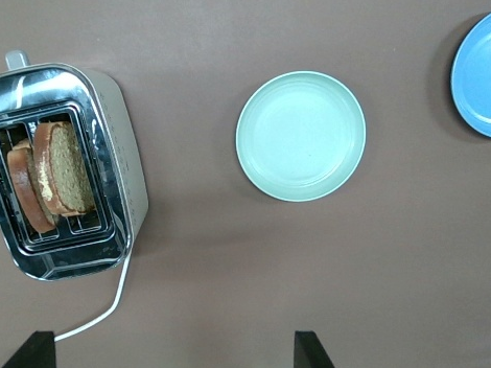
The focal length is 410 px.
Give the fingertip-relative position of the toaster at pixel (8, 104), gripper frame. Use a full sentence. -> The move that takes the tool tip to the toaster, in its own frame, is 20.1 cm to the left, 12.5 cm up and 28.7 cm forward.
